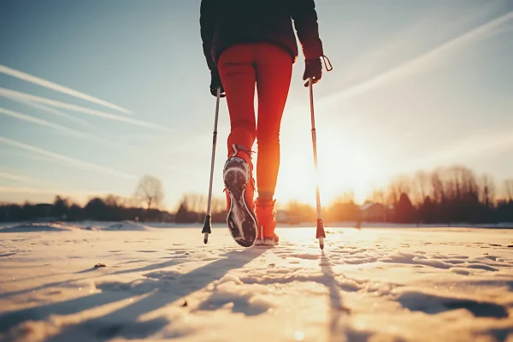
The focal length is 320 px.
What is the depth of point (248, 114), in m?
1.293
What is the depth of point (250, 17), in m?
1.283
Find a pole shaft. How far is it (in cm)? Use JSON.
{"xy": [315, 148], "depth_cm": 151.1}
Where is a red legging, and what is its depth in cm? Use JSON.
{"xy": [269, 103], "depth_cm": 139.1}
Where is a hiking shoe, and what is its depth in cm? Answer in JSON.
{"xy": [240, 197], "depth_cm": 108.8}
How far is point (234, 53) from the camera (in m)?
1.303
